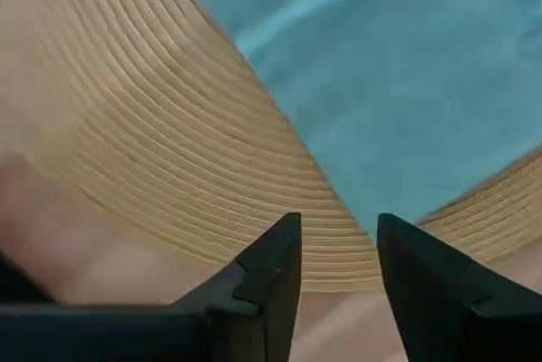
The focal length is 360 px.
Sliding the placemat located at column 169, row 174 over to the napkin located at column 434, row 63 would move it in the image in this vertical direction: up.
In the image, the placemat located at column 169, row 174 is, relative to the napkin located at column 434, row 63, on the left.
